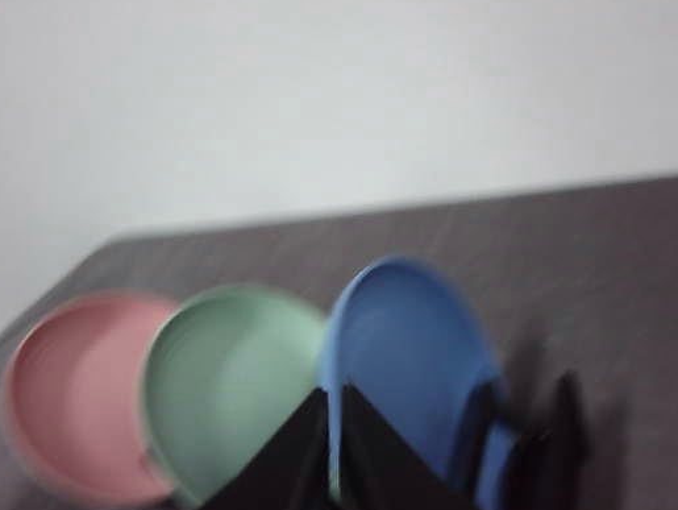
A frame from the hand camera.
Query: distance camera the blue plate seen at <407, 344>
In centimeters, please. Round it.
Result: Looks like 40 centimeters.
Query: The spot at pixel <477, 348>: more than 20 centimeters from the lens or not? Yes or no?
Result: Yes
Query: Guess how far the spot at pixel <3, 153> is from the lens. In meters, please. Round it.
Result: The spot at pixel <3, 153> sits about 1.14 meters away.
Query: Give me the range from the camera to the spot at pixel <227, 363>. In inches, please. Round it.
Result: The spot at pixel <227, 363> sits about 19 inches away.
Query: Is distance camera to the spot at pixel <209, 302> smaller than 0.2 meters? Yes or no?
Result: No
